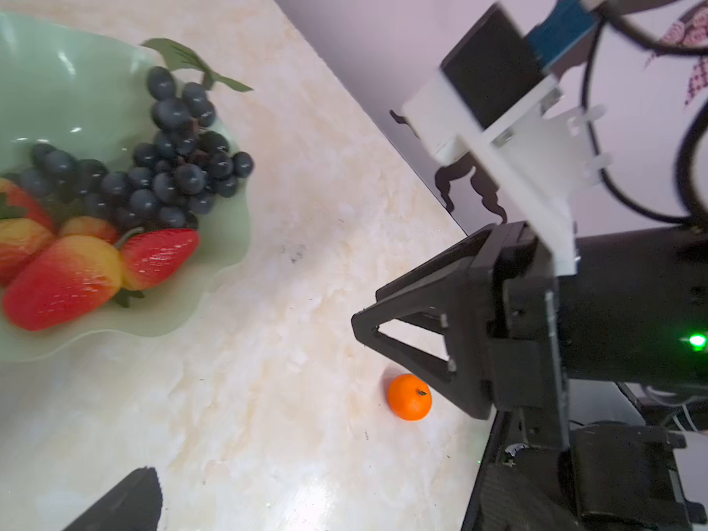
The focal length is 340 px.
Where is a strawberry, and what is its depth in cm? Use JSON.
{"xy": [154, 252], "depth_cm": 22.6}
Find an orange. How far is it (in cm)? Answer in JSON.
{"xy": [411, 400], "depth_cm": 32.8}
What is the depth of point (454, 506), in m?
0.343
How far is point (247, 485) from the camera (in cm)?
25.9
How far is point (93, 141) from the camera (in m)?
0.281
